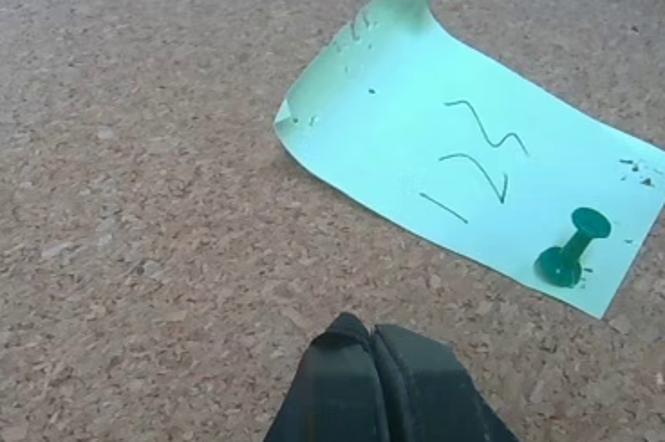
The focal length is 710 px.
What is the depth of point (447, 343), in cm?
11.3
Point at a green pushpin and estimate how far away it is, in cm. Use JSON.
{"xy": [568, 248], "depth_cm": 12.4}
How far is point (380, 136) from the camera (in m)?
0.14
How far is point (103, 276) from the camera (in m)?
0.12
